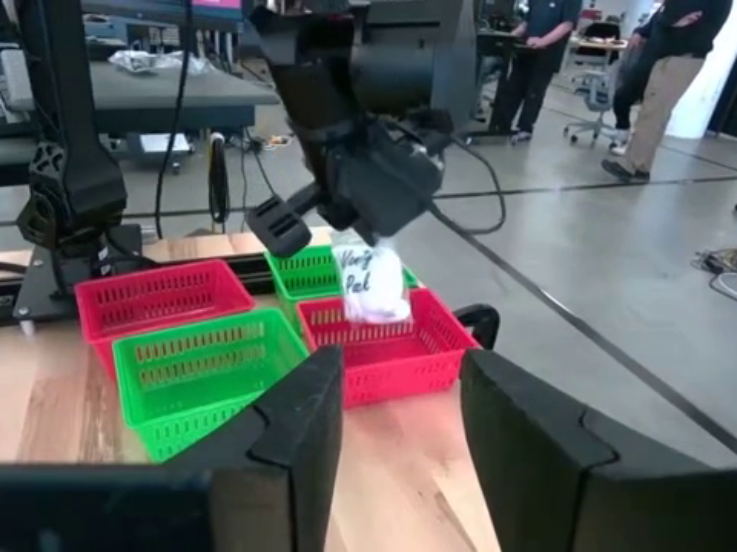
[request] Depth of the point at (281, 244) from the viewer in meters? Answer in JSON.
[reply] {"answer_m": 0.38}
[request] Can you tell if the point at (723, 226) is more than 2 m away from the camera? Answer in JSON.
[reply] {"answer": true}
[request] I'd like the distance from the camera to the point at (657, 43). (Unit: meters) Answer in JSON.
[reply] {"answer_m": 3.82}
[request] Depth to the point at (512, 287), please. (Unit: meters) Answer in JSON.
[reply] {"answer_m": 2.60}
[request] How far off is the point at (555, 144) from whoever took this picture in meters? Answer in JSON.
[reply] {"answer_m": 5.33}
